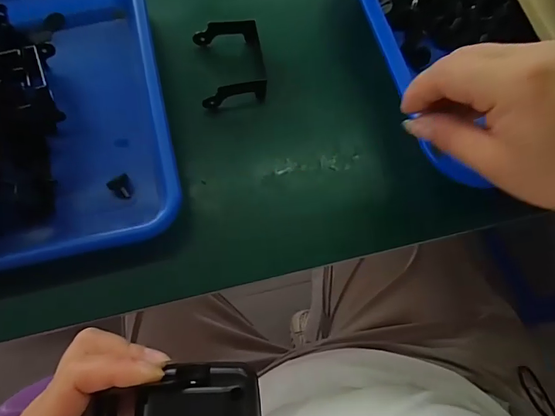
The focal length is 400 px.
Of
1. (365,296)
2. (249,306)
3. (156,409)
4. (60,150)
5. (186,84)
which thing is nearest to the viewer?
(156,409)

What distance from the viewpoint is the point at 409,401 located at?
308 millimetres

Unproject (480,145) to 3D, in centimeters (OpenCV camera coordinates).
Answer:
(10.2, -3.2, 20.5)

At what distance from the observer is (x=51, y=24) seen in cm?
34.4

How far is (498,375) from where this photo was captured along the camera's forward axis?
426 mm

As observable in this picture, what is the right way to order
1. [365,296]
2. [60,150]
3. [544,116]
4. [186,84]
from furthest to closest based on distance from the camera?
[365,296], [186,84], [60,150], [544,116]

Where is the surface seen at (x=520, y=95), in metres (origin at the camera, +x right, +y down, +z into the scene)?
(0.108, -0.050, 0.183)

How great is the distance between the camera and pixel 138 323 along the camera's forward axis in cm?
51.0

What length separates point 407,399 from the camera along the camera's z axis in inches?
12.32

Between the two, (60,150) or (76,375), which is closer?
(76,375)

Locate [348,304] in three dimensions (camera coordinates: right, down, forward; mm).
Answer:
(90, 124, 519)

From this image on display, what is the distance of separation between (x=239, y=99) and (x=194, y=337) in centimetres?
29.8

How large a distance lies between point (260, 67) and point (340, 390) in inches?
11.01

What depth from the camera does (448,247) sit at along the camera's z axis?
1.591ft

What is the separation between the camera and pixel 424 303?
0.486 m

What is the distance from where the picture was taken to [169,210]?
27.7 cm

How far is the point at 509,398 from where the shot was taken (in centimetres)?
41.6

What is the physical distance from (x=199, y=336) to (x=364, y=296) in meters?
0.210

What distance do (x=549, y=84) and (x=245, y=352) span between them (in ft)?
1.416

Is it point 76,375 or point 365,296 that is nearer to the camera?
point 76,375

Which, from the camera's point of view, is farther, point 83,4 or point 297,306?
point 297,306

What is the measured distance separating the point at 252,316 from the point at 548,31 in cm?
73.6

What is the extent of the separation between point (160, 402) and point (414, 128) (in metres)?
0.208
